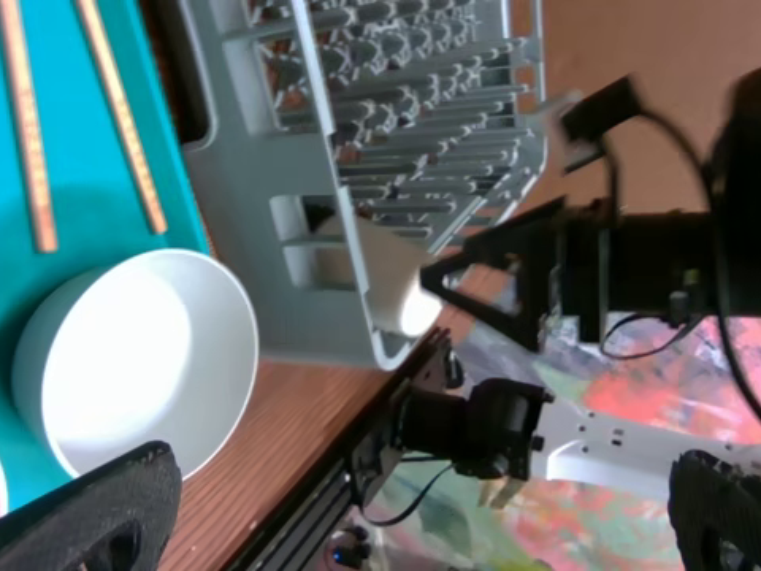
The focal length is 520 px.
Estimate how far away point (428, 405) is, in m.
0.498
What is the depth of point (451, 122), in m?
0.518
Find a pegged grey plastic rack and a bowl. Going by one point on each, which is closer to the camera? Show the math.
Pegged grey plastic rack: pixel (359, 95), depth ~ 42.9 cm
Bowl: pixel (137, 349), depth ~ 28.2 cm
Depths: 28.2 < 42.9
Closer to the camera: bowl
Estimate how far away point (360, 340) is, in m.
0.332
